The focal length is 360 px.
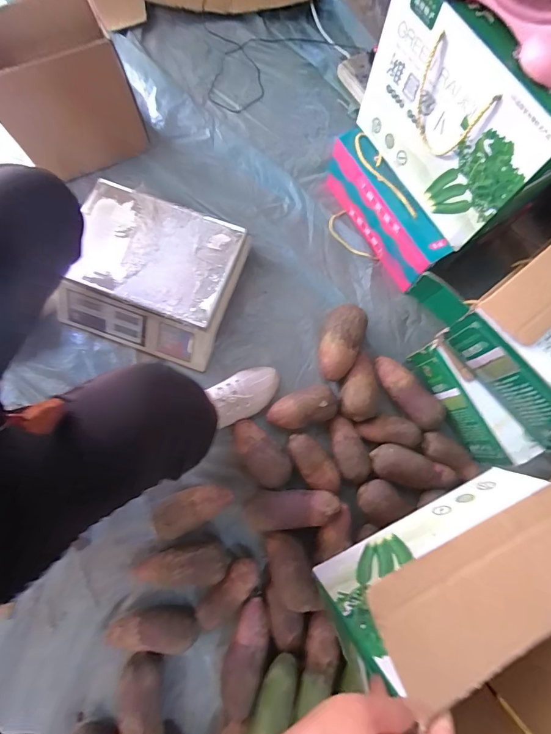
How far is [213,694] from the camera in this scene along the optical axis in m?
0.637

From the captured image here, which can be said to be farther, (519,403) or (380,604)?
(519,403)

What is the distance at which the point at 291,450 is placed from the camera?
71.8 cm

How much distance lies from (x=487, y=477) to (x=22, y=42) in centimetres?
114.4

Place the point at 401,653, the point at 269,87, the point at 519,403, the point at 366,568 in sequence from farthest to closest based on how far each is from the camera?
the point at 269,87
the point at 519,403
the point at 366,568
the point at 401,653

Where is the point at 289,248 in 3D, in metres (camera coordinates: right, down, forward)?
(0.032, -0.279, 0.851)

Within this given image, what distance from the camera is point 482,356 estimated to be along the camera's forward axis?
58.3cm

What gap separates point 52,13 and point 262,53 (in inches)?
21.20

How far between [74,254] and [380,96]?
626 millimetres

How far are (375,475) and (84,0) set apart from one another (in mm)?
1056

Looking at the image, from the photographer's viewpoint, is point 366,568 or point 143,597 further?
point 143,597

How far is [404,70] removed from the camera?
1.998 feet

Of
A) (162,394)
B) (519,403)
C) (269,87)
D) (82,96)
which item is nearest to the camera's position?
(162,394)

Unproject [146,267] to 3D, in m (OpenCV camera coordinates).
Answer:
(-0.262, -0.203, 0.732)

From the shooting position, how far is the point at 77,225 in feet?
1.741

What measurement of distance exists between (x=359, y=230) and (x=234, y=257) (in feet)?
1.060

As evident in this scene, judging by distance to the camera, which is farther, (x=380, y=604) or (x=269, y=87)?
(x=269, y=87)

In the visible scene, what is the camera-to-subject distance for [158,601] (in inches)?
27.51

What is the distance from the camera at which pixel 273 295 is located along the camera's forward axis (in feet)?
2.723

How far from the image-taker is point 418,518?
1.787 feet

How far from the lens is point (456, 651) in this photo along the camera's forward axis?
11.35 inches

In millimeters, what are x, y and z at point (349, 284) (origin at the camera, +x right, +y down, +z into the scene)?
(170, -192, 836)

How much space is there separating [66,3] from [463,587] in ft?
3.541
